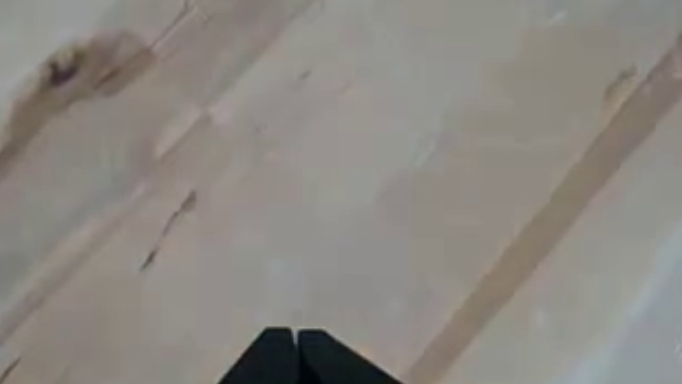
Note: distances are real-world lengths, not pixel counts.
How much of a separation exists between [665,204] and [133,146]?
0.18 metres

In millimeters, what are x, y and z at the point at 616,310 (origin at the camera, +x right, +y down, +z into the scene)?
(89, 39, 248)

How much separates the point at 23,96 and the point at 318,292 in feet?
0.31

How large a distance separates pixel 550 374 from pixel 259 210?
108 mm

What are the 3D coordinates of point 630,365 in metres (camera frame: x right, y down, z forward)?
(0.093, 0.057, 0.247)

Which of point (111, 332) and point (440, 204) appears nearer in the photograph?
point (111, 332)

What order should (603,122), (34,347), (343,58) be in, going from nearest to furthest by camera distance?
(34,347)
(343,58)
(603,122)

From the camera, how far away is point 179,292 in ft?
0.60

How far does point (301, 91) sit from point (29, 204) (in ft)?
0.27

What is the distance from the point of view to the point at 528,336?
0.23 m

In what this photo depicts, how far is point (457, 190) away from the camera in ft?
0.75

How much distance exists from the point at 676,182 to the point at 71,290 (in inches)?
8.14

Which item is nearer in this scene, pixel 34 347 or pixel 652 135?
pixel 34 347

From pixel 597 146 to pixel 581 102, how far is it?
1.5 centimetres

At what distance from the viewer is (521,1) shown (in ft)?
0.81

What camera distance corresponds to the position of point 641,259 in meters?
0.26

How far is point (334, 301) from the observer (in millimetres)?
204

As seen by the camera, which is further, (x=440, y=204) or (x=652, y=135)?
(x=652, y=135)

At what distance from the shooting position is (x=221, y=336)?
18.8 cm

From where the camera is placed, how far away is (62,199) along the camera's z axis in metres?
0.17

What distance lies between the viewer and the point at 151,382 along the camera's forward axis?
0.18 meters

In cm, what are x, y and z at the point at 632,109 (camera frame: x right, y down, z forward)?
(9.7, -2.7, 26.3)

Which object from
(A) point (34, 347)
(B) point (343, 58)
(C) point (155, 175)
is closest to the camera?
(A) point (34, 347)
